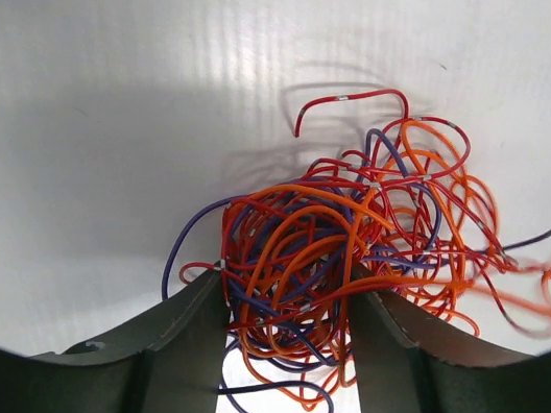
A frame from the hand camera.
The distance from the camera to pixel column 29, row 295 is 133 mm.
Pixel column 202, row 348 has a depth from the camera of 99 mm.
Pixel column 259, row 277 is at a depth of 131 mm.
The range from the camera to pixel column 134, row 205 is 133 mm.
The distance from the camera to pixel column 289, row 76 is 132 mm.
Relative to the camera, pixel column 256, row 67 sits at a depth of 128 mm.
